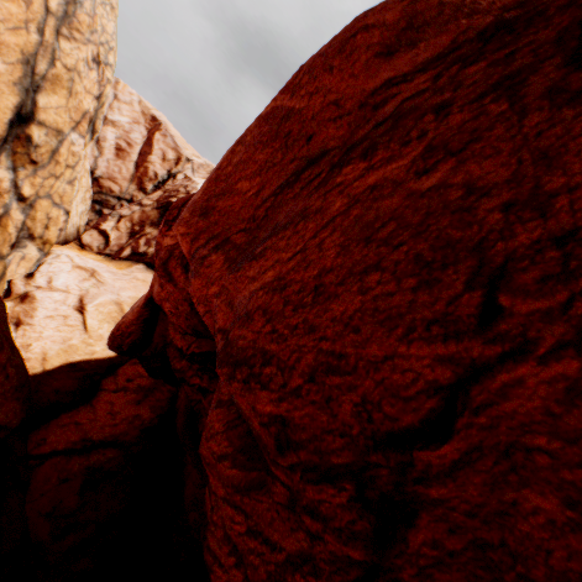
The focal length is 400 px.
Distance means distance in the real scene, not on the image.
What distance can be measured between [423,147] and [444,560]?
146 inches

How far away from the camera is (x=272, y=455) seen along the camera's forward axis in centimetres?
421

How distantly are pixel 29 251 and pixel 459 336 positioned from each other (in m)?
24.2

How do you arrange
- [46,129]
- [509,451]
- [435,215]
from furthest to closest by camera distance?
[46,129] > [435,215] > [509,451]

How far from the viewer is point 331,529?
12.4 ft

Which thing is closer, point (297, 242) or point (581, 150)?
point (581, 150)

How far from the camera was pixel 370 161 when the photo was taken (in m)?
4.24

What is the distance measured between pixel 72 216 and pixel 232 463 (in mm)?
32927

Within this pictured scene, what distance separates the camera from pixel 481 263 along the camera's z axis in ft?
10.0

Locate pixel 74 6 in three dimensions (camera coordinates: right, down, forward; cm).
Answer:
(-1006, -1335, 1914)

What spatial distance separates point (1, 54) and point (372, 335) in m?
20.8

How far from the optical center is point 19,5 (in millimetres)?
16639

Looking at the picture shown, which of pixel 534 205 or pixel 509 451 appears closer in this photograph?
pixel 509 451

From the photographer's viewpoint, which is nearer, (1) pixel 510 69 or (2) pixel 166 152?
(1) pixel 510 69

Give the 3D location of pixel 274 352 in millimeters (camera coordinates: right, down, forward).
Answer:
(-148, 616, 3997)

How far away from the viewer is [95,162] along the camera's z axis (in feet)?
124

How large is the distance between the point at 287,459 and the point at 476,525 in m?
1.74

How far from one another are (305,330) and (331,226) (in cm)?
113

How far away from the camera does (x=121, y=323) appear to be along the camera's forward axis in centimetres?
1427

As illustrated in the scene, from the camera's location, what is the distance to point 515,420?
2.78 metres

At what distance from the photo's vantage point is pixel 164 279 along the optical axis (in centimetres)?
818

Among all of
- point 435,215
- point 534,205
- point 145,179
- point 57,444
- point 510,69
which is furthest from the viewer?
point 145,179

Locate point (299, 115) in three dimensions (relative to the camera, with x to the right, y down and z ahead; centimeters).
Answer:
(13, -230, 515)
